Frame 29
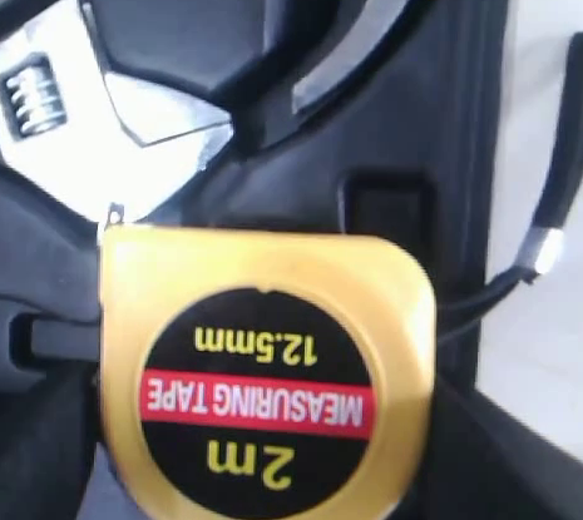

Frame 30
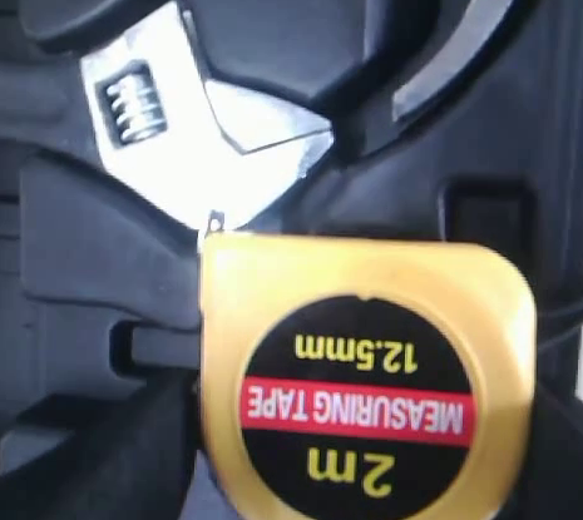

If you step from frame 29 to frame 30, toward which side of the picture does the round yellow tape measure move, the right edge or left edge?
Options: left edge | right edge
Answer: right edge
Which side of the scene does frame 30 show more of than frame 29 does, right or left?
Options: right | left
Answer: left
